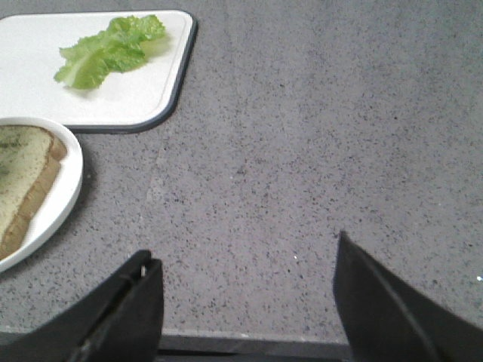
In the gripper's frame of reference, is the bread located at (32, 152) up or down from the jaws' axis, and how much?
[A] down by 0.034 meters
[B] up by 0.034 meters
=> [A]
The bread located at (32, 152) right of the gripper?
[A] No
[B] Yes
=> [A]
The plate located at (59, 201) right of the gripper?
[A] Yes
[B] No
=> [B]
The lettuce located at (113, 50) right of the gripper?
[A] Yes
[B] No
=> [B]
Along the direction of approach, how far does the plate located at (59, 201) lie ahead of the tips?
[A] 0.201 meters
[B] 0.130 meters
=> [A]
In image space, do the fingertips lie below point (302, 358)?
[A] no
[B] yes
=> [A]
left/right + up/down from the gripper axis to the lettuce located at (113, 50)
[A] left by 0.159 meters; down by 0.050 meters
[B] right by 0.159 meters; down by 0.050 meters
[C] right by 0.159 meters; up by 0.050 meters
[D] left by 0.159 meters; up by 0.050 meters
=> [D]
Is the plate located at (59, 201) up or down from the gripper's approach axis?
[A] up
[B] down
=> [B]
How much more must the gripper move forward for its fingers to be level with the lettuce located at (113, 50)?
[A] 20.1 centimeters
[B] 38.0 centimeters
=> [B]
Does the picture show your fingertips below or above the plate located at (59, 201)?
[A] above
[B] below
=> [B]
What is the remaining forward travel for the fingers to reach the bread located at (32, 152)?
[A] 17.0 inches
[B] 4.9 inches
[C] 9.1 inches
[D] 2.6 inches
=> [C]
